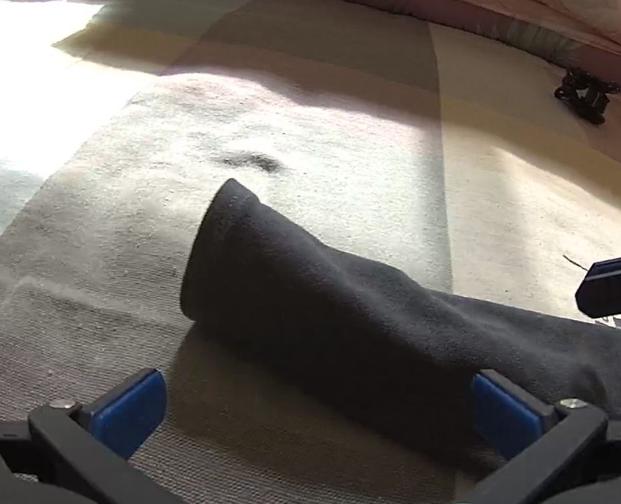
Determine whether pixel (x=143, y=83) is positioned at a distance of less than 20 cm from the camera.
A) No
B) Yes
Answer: A)
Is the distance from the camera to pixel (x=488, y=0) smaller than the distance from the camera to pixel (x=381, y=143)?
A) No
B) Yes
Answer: A)
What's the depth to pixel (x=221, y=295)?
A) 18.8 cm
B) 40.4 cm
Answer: A)
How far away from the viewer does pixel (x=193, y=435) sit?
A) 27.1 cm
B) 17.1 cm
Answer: B)
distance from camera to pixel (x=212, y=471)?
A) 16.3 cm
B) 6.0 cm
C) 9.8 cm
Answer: A)
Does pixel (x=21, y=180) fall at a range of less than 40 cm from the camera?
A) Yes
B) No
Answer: A)
